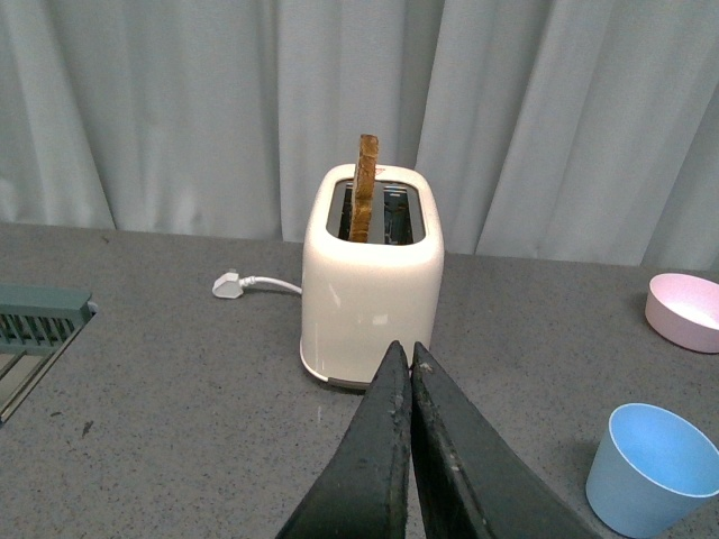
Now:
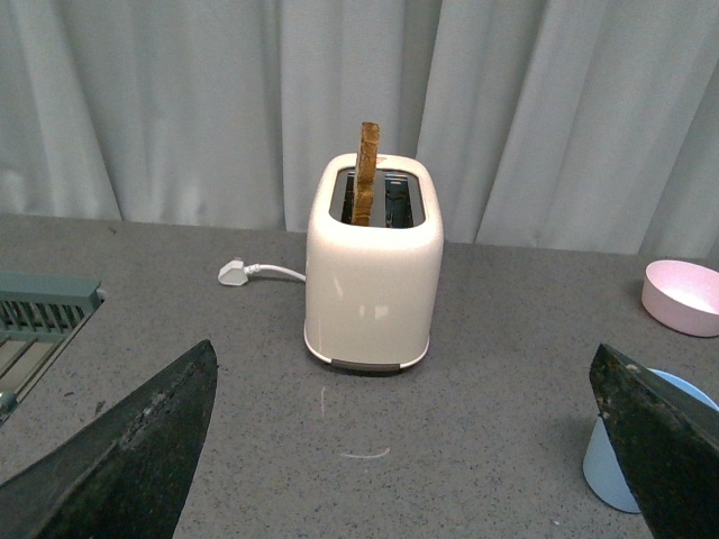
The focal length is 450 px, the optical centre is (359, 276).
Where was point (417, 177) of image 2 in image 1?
[417, 190]
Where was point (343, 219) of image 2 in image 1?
[340, 233]
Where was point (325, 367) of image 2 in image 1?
[321, 385]
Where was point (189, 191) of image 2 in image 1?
[184, 200]
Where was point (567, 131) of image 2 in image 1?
[570, 142]
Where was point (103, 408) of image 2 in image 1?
[91, 429]
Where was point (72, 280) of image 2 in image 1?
[62, 292]
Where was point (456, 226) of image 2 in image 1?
[456, 236]
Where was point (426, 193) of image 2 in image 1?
[426, 207]
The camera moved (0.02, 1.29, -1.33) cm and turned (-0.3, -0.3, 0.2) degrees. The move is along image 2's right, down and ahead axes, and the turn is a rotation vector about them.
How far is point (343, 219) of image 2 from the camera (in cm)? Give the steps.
Match in image 1: (340, 233)
Lens distortion: small
Corrected for the turn = (340, 233) rotated by (0.3, 0.3, -0.2) degrees = (342, 231)
Parallax in y = 231 − 219 = 12 px
Pixels from centre = 231 − 276 = -45 px
Depth = (focal length × move down − pixels from centre × move ahead) / parallax = (450 × 1.29 − (-45) × (-1.33)) / 12 = (580.5 − 59.85) / 12 = 520.65 / 12 = 43.4 cm
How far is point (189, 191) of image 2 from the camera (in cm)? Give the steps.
Match in image 1: (184, 200)
Lens distortion: small
Corrected for the turn = (184, 200) rotated by (0.3, 0.3, -0.2) degrees = (186, 198)
Parallax in y = 198 − 191 = 7 px, too small to triangulate
Depth ≈ 70.7 cm
